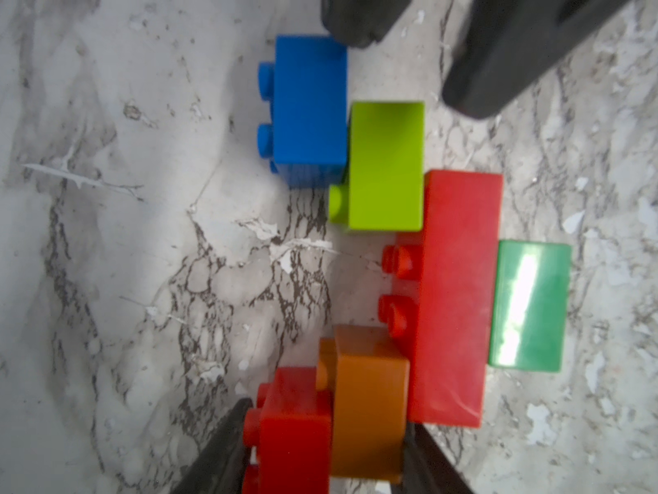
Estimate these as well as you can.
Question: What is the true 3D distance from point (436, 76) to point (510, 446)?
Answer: about 5.5 inches

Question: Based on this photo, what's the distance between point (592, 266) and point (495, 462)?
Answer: about 3.2 inches

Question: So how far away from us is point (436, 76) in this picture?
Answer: about 4.3 inches

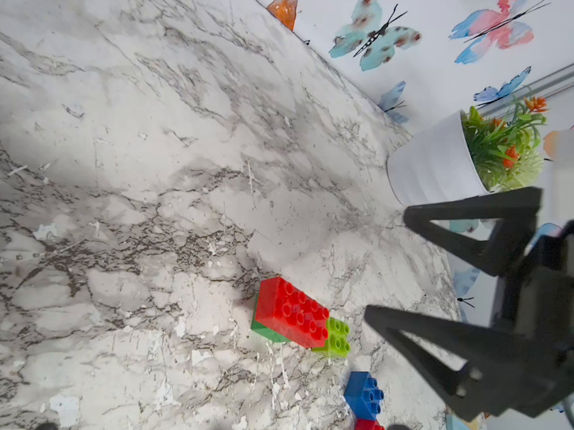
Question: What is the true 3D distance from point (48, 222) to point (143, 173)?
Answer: about 3.0 inches

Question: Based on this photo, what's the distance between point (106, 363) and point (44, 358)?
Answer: about 1.3 inches

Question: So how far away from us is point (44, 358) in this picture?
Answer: about 5.7 inches

